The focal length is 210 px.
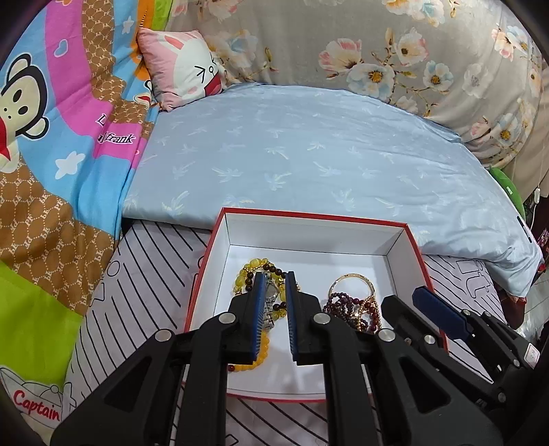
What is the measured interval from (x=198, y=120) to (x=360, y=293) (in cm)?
54.0

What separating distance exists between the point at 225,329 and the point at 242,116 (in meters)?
0.56

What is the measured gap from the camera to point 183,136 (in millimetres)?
421

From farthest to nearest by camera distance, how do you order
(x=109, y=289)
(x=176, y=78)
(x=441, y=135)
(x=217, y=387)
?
(x=441, y=135), (x=176, y=78), (x=109, y=289), (x=217, y=387)

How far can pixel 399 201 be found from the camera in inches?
12.23

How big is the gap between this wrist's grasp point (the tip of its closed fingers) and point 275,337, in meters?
0.10

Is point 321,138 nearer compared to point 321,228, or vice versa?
point 321,228

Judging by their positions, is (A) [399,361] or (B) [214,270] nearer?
(A) [399,361]

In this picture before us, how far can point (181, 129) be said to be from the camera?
0.45 meters

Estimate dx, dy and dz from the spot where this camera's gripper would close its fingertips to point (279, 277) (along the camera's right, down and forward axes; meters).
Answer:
(0.006, 0.027, 0.105)

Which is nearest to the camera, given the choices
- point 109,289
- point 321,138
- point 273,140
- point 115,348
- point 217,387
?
point 217,387

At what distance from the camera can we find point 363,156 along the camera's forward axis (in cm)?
41.3

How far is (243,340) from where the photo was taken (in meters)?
0.07

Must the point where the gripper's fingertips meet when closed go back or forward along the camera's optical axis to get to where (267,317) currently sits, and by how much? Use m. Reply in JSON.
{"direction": "forward", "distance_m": 0.069}

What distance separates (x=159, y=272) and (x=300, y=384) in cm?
20.8

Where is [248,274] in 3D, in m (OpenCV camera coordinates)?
(-0.030, 0.059, 0.236)

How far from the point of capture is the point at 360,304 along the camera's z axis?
0.21 meters

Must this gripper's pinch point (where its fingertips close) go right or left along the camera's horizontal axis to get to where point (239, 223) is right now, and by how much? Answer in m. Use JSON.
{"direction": "left", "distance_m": 0.041}

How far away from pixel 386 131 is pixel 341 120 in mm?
166

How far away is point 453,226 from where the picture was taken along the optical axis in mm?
284

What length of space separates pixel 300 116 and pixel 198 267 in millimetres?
510

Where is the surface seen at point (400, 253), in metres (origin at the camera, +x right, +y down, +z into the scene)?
(0.164, 0.040, 0.238)

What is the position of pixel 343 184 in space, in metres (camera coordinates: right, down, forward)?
(0.113, -0.062, 0.330)

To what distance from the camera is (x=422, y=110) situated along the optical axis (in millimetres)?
751

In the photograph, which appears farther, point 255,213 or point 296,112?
point 296,112

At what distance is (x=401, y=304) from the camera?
108mm

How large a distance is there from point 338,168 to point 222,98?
553 mm
